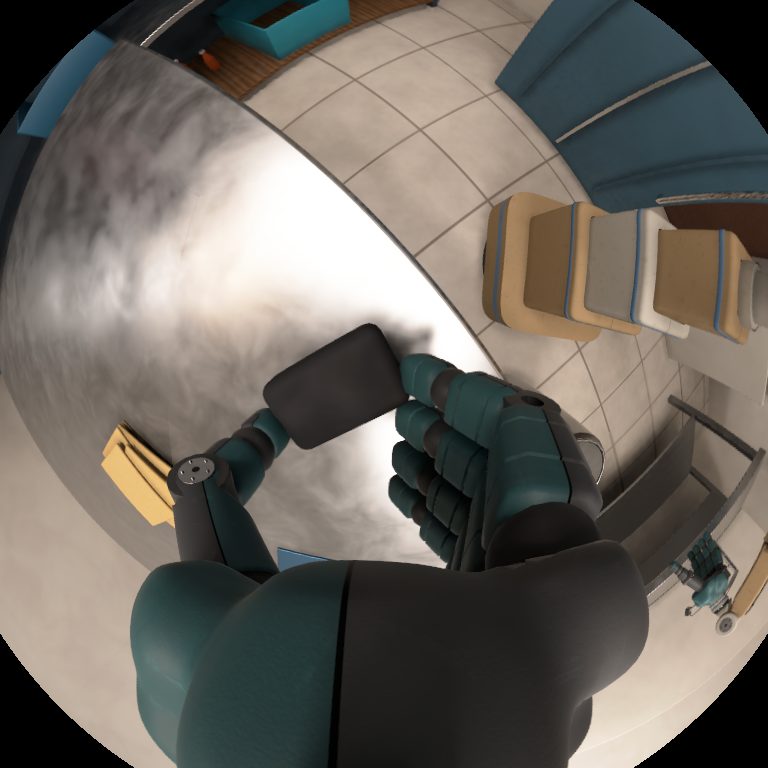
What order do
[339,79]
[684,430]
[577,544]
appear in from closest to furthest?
[577,544]
[339,79]
[684,430]

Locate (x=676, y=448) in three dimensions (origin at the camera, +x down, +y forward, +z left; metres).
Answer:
(0.419, 1.027, -1.898)

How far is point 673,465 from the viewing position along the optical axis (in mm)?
1083

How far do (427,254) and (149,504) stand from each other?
1.066 metres

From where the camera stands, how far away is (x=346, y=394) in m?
0.149

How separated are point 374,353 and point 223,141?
233 mm

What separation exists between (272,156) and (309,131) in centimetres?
103.6

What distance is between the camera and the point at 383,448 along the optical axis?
246 millimetres

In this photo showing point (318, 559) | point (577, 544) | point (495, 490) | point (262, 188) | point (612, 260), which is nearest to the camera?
point (577, 544)

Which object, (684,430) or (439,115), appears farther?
(684,430)

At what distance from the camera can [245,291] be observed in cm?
19.3

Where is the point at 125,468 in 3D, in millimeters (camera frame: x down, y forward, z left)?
(106, 227, 325)

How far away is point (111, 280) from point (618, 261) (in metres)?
0.858

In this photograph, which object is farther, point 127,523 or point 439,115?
point 439,115

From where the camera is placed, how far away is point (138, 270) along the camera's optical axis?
0.177 m

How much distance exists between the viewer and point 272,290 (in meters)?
0.194

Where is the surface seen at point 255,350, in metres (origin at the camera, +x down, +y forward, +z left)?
(-0.028, 0.211, 0.107)

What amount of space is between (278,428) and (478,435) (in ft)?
0.362

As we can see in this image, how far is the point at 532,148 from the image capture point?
756mm

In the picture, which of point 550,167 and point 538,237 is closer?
point 538,237

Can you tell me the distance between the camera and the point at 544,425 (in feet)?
0.243

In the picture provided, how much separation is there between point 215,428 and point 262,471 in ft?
0.501

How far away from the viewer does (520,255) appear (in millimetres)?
766
